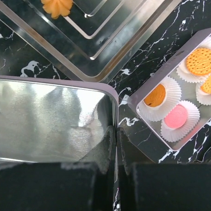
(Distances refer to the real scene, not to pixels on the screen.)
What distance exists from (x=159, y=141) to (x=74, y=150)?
22.5 centimetres

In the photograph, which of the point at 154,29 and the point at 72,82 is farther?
the point at 154,29

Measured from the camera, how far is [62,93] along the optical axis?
0.13m

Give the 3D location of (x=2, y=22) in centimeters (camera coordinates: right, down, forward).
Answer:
(-13.9, -11.3, 25.5)

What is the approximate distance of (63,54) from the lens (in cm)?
28.4

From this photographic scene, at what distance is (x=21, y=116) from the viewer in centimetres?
15.4

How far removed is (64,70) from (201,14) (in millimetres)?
255

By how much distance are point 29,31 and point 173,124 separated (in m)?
0.28

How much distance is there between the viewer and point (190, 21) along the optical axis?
0.995ft

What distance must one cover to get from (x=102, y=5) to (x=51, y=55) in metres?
0.11

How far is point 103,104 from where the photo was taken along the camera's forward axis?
13.6cm

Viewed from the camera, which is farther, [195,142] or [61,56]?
[195,142]

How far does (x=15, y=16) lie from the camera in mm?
262

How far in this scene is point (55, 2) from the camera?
0.25 metres

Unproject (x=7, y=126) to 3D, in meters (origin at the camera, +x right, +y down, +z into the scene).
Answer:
(-0.085, 0.018, 0.163)

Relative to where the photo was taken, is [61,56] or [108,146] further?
[61,56]

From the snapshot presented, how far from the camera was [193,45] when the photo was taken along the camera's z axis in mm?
278
